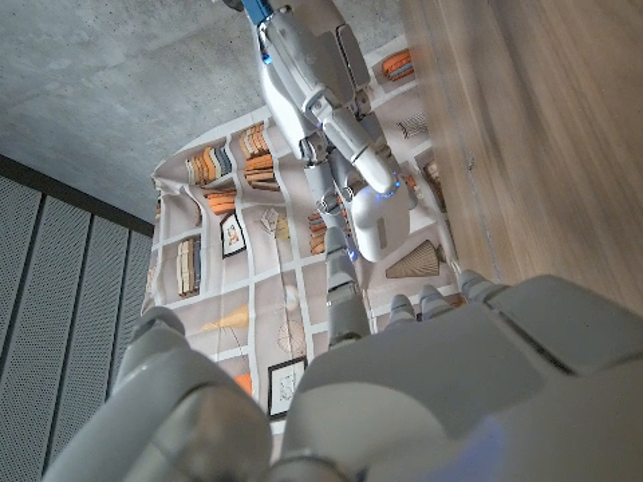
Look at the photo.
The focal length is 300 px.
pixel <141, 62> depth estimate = 95.6 centimeters.
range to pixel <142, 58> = 94.5 centimeters.
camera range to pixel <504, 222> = 29.1 centimeters.
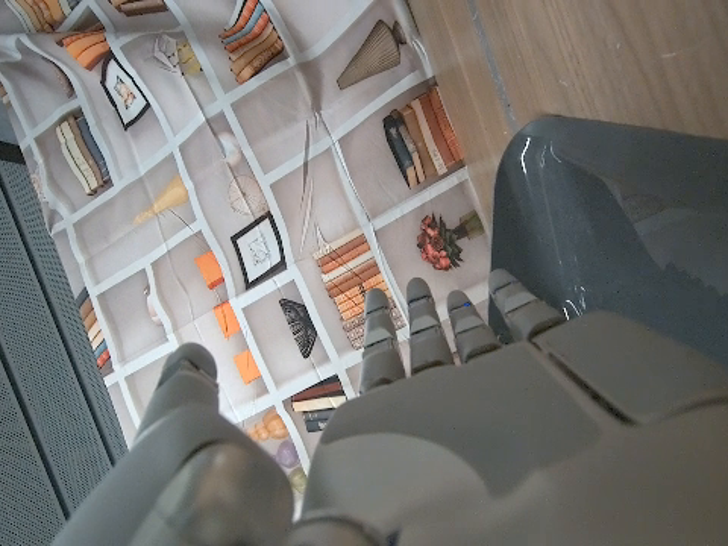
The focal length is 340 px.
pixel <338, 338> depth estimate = 63.1 centimeters.
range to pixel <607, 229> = 20.7 centimeters.
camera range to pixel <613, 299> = 22.5 centimeters.
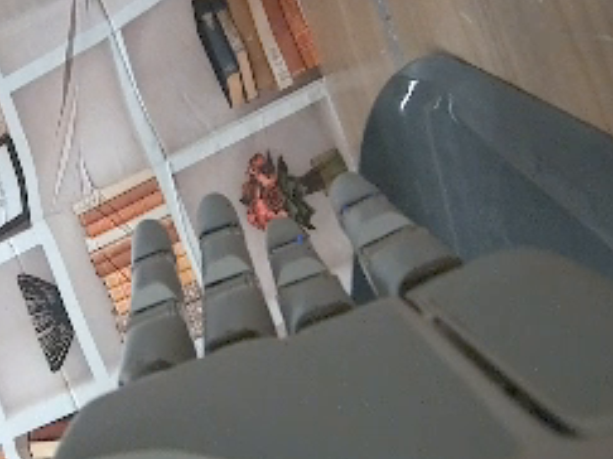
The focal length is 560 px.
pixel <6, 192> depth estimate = 60.3 centimeters.
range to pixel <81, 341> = 61.5 centimeters.
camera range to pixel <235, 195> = 62.1 centimeters.
